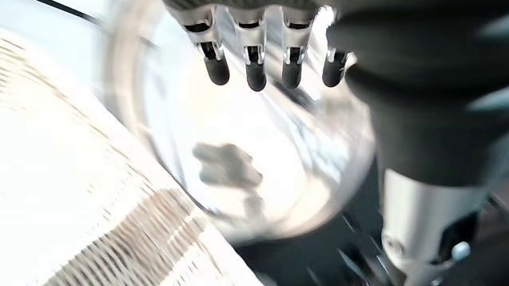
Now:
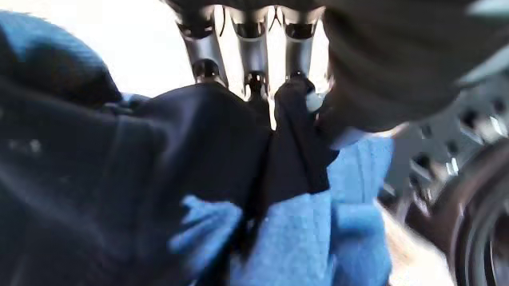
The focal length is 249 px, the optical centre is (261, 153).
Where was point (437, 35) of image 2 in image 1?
on the gripper
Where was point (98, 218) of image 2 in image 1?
out of view
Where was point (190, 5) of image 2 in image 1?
on the gripper
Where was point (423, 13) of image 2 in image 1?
on the gripper
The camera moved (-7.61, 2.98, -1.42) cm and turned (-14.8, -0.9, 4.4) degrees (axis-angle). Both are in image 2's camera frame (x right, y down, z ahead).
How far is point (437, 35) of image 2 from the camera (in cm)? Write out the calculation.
Same point in image 1: it moves with the camera, so can't triangulate
Depth ≈ 4.5 cm
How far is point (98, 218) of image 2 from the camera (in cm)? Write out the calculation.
Same point in image 1: out of view, so can't triangulate
Depth ≈ 6.7 cm
